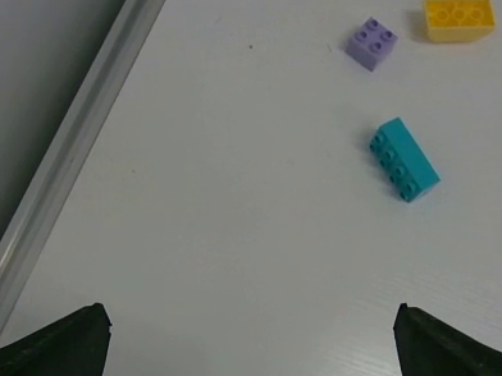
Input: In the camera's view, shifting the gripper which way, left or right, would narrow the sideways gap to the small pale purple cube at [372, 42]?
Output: Right.
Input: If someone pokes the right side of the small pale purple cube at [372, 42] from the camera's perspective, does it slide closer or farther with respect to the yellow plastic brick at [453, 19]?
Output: Farther.
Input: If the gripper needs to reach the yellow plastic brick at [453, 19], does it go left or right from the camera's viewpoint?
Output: Right.
